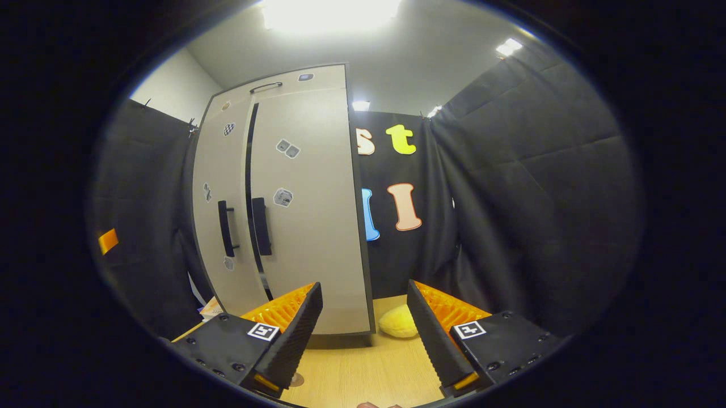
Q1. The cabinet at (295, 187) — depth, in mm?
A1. 349

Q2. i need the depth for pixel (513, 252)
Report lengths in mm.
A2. 601

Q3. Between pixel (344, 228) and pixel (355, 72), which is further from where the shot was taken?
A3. pixel (355, 72)

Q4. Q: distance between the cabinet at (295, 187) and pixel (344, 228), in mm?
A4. 144

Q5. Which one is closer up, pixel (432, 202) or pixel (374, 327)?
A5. pixel (374, 327)

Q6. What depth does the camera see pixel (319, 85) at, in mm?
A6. 368

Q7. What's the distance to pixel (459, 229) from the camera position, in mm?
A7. 1041

